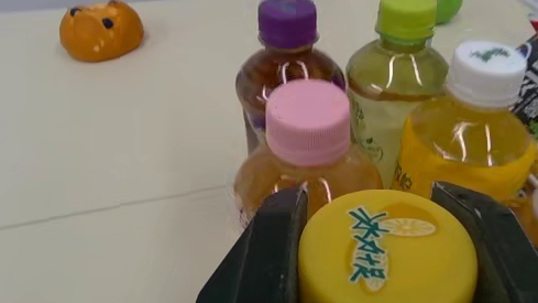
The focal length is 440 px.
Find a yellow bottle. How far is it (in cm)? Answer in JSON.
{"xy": [464, 138], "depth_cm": 18.2}
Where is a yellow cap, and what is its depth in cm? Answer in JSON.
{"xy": [388, 263], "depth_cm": 7.3}
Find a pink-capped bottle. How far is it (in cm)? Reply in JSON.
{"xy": [307, 153], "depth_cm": 14.7}
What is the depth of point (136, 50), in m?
0.497
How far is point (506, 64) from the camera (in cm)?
17.0
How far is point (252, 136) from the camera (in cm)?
25.2
